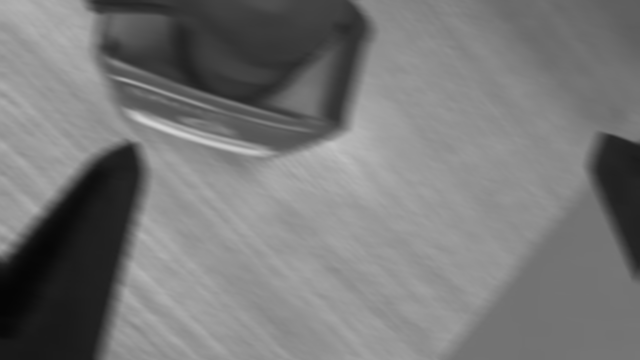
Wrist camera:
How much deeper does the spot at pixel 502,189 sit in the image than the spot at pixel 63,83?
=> Close to 50 mm.
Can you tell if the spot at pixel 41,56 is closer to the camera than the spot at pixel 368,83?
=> yes
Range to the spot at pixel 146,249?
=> About 215 mm.
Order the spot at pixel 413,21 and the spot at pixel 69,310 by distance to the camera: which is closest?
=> The nearer one is the spot at pixel 69,310.
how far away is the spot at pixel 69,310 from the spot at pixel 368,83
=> That's roughly 177 mm.
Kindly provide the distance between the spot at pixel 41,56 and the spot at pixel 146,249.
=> Somewhere around 79 mm.
